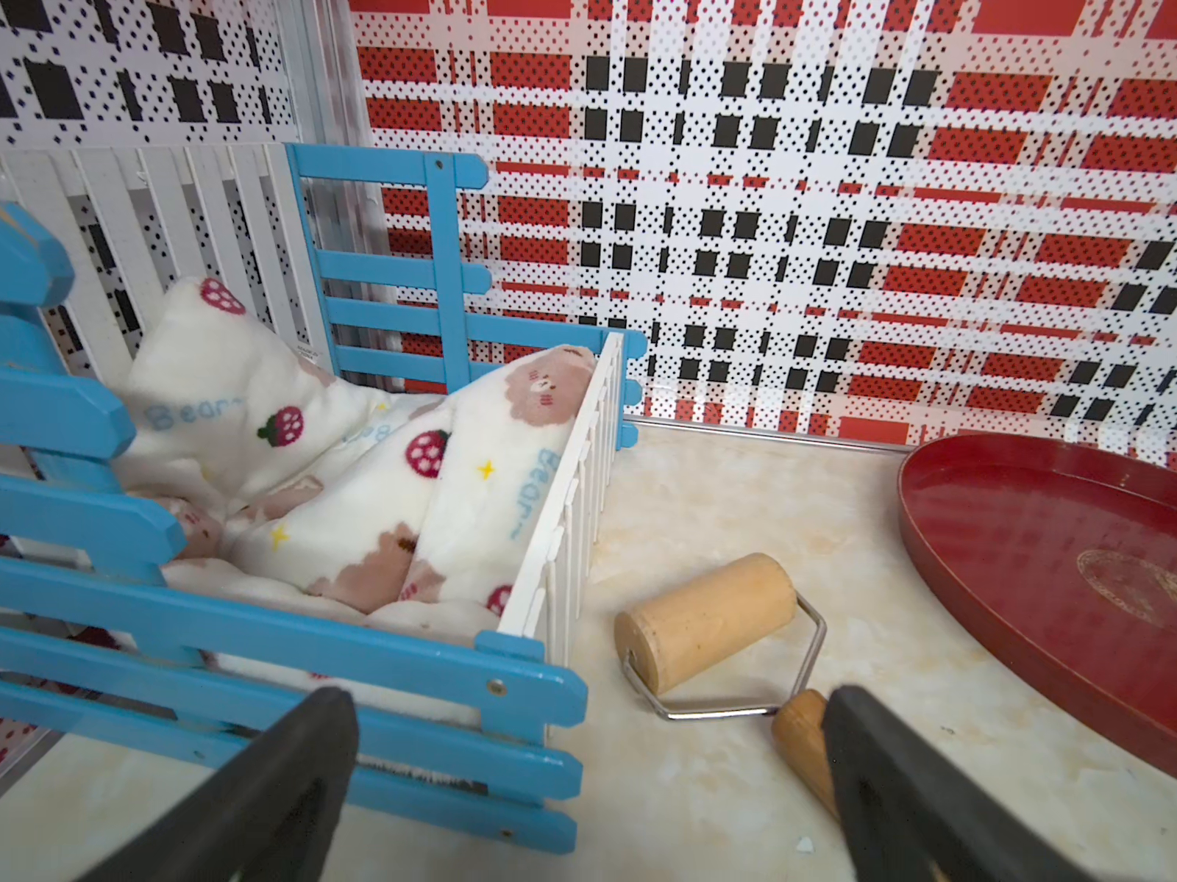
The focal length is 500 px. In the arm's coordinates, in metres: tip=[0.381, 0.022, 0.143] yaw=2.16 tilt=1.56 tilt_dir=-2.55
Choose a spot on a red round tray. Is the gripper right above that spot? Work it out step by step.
Red round tray: at (1102, 564)
Spot straight below the gripper: below the image
Error right in the image ≈ 0.361 m
Error up in the image ≈ 0.201 m
Image right, in the arm's axes = (cos(yaw), sin(yaw)) = (cos(2.16), sin(2.16)) = (-0.556, 0.831)
Image up, in the arm's axes = (-sin(yaw), cos(yaw)) = (-0.831, -0.556)
Move = error right × image right + error up × image up = 0.361 × (-0.556, 0.831) + 0.201 × (-0.831, -0.556) = (-0.368, 0.188) m
Goal = tip + move = (0.381, 0.022) + (-0.368, 0.188) = (0.013, 0.210) m
Length of the move = √((-0.368)² + 0.188²) = 0.413 m
Lined up (within 0.02 m)? 0.413 ≥ 0.02, so no
